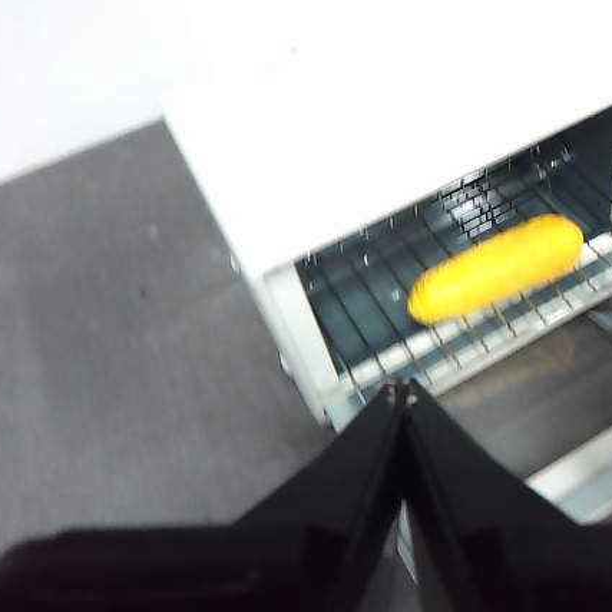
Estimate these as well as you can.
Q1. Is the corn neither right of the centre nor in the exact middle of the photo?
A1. No

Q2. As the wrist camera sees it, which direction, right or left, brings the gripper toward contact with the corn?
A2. Right

